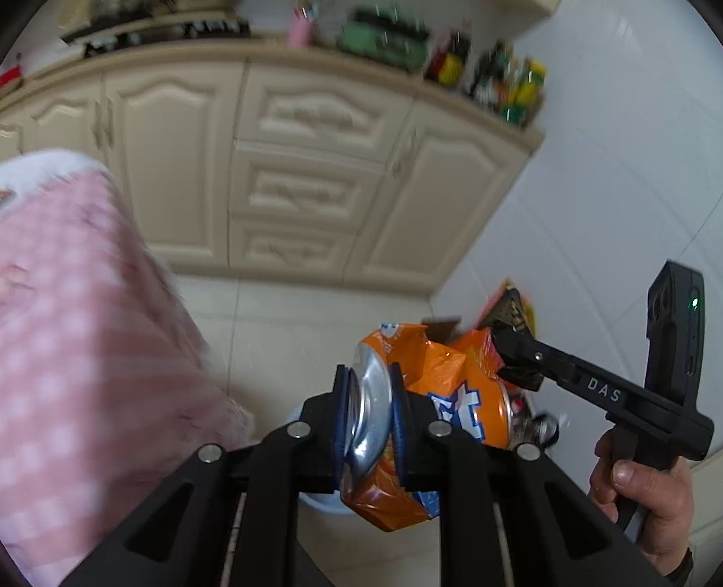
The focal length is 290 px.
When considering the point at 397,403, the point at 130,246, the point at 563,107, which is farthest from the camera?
the point at 563,107

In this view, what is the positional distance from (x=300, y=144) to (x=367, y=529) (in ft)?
3.35

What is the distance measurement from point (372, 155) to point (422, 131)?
148 millimetres

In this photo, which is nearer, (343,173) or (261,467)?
(261,467)

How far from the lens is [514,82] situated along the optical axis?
60.3cm

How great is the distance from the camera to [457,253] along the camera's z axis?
3.379 feet

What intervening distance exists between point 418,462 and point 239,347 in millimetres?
882

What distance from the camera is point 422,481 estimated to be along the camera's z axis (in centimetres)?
6.3

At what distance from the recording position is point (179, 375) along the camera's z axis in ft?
0.53

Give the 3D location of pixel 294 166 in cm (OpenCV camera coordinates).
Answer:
(-17.3, -32.9, 68.9)

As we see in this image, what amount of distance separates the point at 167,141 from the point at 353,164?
0.51 metres

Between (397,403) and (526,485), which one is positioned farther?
(397,403)

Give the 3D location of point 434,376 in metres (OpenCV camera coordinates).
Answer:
(0.034, 0.039, 0.130)

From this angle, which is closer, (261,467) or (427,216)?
(261,467)

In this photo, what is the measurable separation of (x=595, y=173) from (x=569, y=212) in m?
0.14

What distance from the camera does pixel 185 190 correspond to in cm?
66.6

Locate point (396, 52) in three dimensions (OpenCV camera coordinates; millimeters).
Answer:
(87, -633, 564)

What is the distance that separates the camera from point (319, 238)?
35.12 inches

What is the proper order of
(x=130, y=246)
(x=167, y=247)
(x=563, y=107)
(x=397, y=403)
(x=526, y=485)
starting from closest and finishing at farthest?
(x=526, y=485) < (x=397, y=403) < (x=130, y=246) < (x=563, y=107) < (x=167, y=247)

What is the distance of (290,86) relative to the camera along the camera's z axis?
1.713ft

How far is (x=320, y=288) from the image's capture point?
3.613 feet

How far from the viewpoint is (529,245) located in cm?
74.9

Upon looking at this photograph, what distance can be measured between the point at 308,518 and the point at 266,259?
0.80 m
